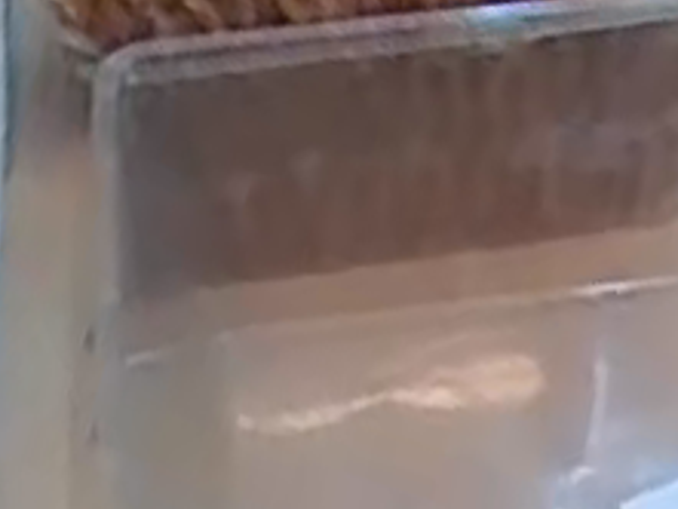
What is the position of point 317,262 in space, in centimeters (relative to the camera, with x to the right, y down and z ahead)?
(-1.0, 0.4, 91.6)

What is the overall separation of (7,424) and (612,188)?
0.338 m

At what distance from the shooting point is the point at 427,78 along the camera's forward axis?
0.814m

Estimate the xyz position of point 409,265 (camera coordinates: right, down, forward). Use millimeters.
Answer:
(33, 5, 888)

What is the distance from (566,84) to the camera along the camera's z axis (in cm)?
85.2

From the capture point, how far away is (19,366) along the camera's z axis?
71.9 cm

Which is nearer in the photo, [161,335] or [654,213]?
[161,335]

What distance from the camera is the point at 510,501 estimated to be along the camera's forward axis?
2.541 feet

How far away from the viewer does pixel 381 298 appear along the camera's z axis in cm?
86.4

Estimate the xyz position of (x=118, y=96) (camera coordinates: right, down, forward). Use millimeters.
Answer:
(-86, -62, 756)

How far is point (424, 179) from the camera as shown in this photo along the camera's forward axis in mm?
880

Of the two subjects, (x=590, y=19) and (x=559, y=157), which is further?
(x=559, y=157)

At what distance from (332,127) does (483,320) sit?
0.358 ft

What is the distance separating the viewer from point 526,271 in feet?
2.901

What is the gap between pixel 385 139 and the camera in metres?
0.849

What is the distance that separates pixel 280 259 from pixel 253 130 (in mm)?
98

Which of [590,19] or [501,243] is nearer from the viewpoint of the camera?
[590,19]

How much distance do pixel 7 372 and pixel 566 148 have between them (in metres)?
0.315

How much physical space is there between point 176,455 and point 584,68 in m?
0.253

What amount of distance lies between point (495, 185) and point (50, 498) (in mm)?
286

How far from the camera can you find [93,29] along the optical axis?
78.8cm
